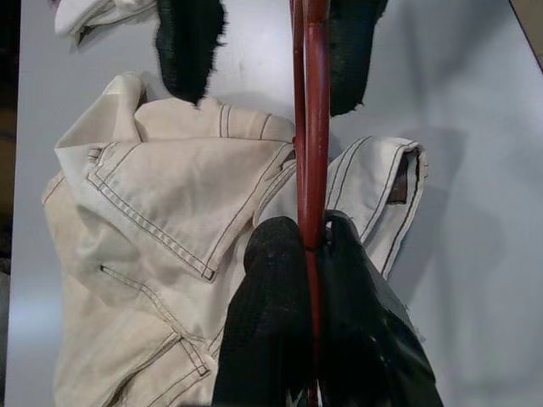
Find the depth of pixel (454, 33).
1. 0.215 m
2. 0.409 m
1
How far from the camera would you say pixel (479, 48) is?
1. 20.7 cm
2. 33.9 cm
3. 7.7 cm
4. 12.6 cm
1
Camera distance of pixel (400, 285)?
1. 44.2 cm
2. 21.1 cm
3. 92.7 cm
2
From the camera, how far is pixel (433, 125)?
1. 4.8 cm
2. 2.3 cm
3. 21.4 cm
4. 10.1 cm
3
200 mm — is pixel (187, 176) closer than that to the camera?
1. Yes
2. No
2
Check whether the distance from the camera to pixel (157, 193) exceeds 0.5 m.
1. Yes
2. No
2
